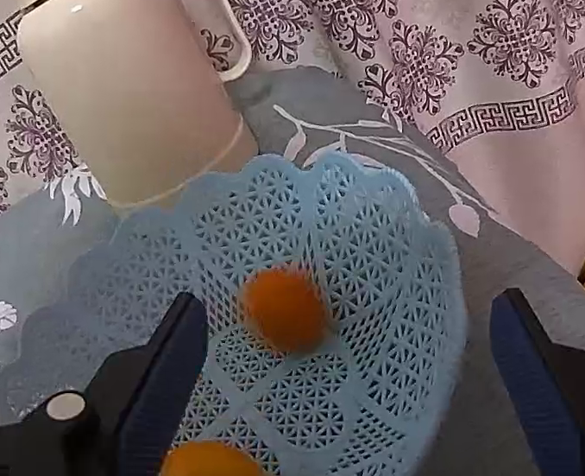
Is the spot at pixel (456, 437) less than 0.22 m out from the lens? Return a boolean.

true

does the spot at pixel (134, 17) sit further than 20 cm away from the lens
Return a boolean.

true

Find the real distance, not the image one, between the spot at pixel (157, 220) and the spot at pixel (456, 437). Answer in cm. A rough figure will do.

Around 19 cm, point to point.

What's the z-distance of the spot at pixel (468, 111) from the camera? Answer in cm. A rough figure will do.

Looks like 73 cm.

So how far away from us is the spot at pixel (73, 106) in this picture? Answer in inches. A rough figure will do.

13 in, roughly.

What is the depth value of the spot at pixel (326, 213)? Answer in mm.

Around 247 mm.

